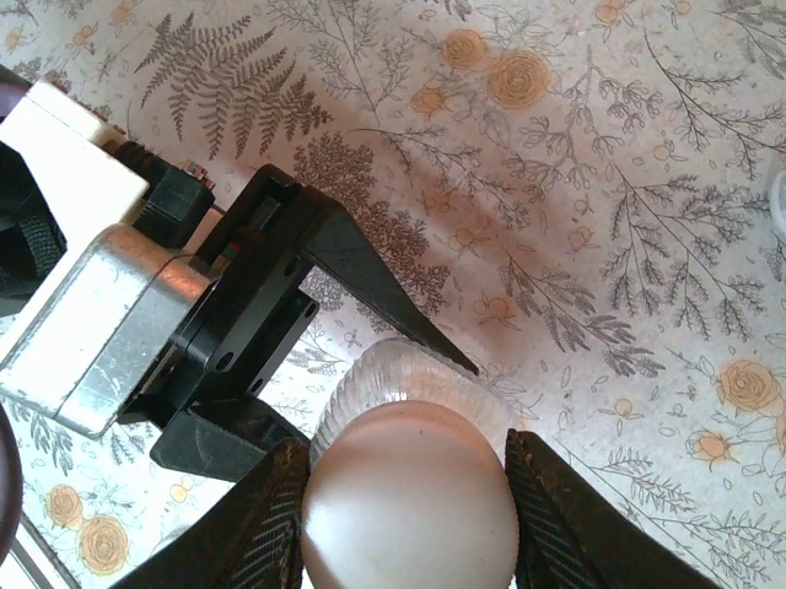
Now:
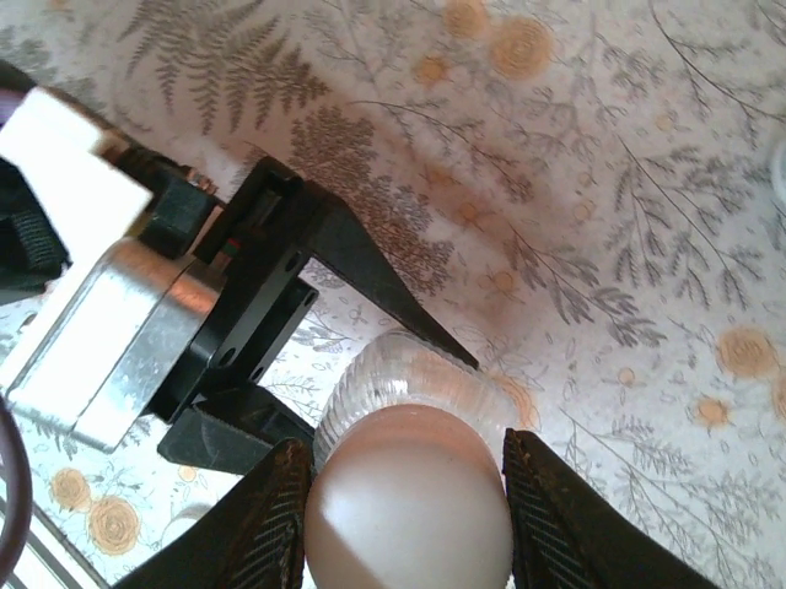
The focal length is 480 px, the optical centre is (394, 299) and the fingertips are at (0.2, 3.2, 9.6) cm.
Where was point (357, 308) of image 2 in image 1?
[352, 331]
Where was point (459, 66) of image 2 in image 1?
[458, 96]
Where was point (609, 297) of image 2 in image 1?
[606, 325]
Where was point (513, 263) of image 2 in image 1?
[509, 289]
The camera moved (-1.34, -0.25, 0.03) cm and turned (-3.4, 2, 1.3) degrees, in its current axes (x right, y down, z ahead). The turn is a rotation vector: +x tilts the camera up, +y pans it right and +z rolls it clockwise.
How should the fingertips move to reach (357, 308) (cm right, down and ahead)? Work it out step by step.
Match in image 1: (352, 331)
Lens distortion: small
Corrected for the turn = (352, 331) rotated by (3.4, -2, -1.3) degrees = (336, 304)
Shift in x = 336 - 357 = -21 px
Pixels from centre = 336 - 394 = -58 px
Depth = (focal length × move right - pixels from centre × move ahead) / shift = (480 × (-1.34) - (-58) × 0.03) / (-21) = (-643.2 - (-1.74)) / (-21) = -641.46 / (-21) = 30.5 cm
Right of the camera = (x - centre x) × depth / focal length = (357 - 394) × 30.5 / 480 = -2.4 cm
Down from the camera = (y - centre y) × depth / focal length = (308 - 299) × 30.5 / 480 = 0.6 cm
From the fingertips = (right, down, depth) - fingertips = (-2.4, 0.6, 30.5) - (0.2, 3.2, 9.6) = (-2.6, -2.6, 20.9) cm
Is that point where the fingertips would close? no
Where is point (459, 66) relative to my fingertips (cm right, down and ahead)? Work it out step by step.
Match in image 1: (458, 96)
Lens distortion: small
Corrected for the turn = (458, 96) rotated by (3.4, -2, -1.3) degrees = (437, 61)
Shift in x = 437 - 459 = -22 px
Pixels from centre = 437 - 394 = 43 px
Depth = (focal length × move right - pixels from centre × move ahead) / shift = (480 × (-1.34) - 43 × 0.03) / (-22) = (-643.2 - 1.29) / (-22) = -644.49 / (-22) = 29.3 cm
Right of the camera = (x - centre x) × depth / focal length = (459 - 394) × 29.3 / 480 = 4.0 cm
Down from the camera = (y - centre y) × depth / focal length = (66 - 299) × 29.3 / 480 = -14.2 cm
From the fingertips = (right, down, depth) - fingertips = (4.0, -14.2, 29.3) - (0.2, 3.2, 9.6) = (3.8, -17.4, 19.7) cm
Is that point where the fingertips would close? no
